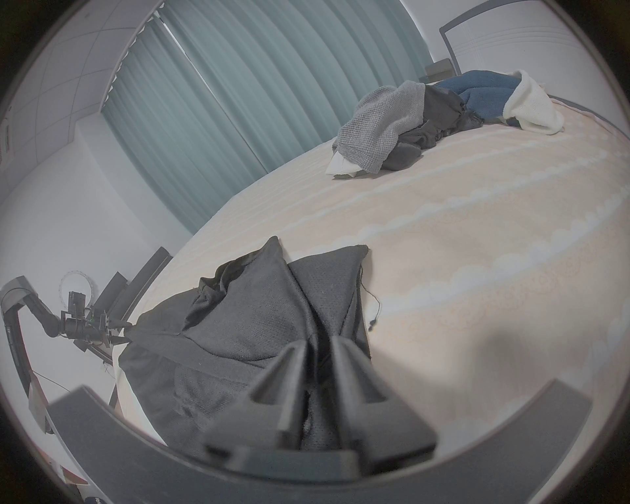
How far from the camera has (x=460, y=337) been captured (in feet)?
0.21

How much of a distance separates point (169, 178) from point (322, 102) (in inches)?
77.01

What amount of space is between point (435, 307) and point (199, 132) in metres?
2.02

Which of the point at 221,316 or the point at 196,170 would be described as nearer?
the point at 221,316

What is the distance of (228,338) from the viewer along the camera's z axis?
0.14 metres

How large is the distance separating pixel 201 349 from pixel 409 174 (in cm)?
33.7

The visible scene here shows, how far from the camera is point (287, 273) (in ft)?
0.54

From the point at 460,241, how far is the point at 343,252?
98 mm

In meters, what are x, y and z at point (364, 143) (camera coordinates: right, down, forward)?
(0.069, -0.150, 0.205)

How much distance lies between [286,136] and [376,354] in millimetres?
1535

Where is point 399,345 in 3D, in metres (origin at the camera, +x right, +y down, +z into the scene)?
(0.046, 0.050, 0.079)

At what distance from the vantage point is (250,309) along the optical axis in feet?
0.52

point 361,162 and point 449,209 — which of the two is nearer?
point 449,209

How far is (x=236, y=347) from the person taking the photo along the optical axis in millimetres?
132

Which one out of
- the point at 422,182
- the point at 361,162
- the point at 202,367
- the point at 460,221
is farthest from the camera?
the point at 361,162

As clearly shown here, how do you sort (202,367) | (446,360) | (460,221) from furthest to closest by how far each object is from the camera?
(202,367), (460,221), (446,360)

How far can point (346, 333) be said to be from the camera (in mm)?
107

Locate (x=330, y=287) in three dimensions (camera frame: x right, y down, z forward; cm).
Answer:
(1.3, 2.9, 13.7)

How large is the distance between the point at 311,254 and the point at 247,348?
10.8 centimetres

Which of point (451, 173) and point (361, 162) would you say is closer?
point (451, 173)

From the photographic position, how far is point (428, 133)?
0.681ft

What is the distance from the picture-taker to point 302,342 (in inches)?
4.01

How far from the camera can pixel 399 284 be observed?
0.344 ft
